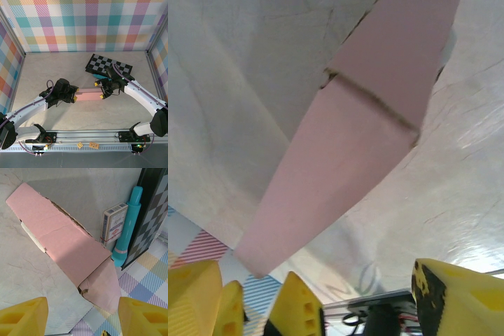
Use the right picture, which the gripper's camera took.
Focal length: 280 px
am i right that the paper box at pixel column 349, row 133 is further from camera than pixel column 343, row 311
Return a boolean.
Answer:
False
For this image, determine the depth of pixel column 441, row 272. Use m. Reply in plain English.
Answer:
The depth of pixel column 441, row 272 is 0.081 m.
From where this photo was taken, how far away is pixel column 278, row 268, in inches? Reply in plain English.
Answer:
Pixel column 278, row 268 has a depth from the camera of 24.2 in.
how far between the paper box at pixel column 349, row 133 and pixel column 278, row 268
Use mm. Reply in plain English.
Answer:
From the paper box at pixel column 349, row 133 to pixel column 278, row 268 it is 603 mm.
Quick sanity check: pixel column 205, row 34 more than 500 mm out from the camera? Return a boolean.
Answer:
False
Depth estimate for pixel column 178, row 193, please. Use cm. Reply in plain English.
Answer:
Pixel column 178, row 193 lies at roughly 56.0 cm from the camera.
